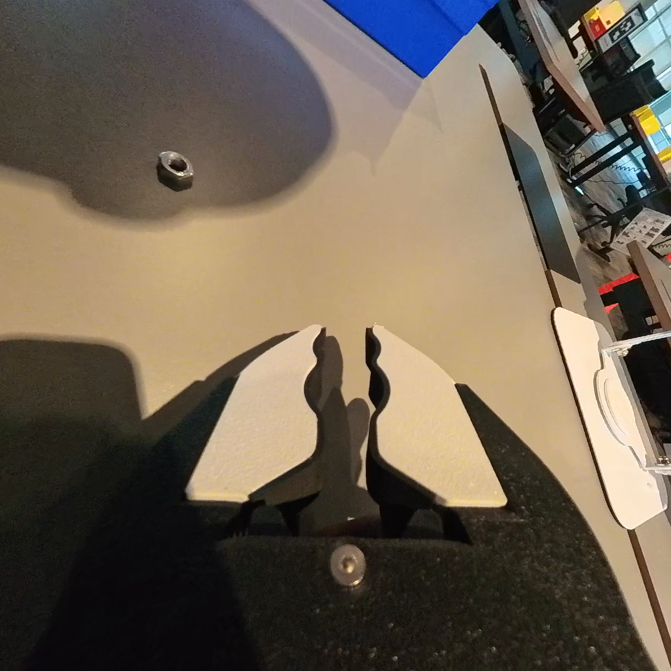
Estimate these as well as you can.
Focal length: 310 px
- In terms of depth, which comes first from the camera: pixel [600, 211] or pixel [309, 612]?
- Pixel [309, 612]
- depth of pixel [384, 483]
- 6.9 centimeters
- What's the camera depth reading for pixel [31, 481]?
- 9.4 centimeters
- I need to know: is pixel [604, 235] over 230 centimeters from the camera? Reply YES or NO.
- YES
